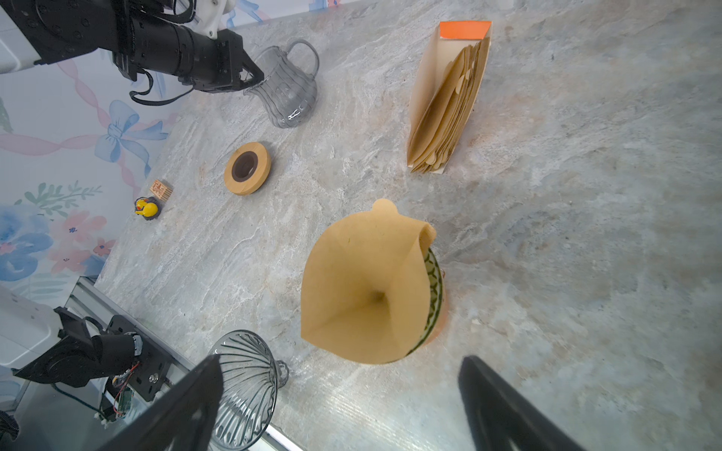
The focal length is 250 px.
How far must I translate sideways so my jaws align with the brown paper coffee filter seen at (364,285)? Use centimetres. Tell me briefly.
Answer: 2.1 centimetres to the right, roughly.
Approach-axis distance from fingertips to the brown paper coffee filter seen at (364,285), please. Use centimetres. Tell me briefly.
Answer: 11.1 centimetres.
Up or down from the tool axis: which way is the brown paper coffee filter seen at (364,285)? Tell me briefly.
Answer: Move the gripper down.
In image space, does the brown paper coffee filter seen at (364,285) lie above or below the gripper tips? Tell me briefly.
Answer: The brown paper coffee filter seen at (364,285) appears above the gripper tips in the camera image.
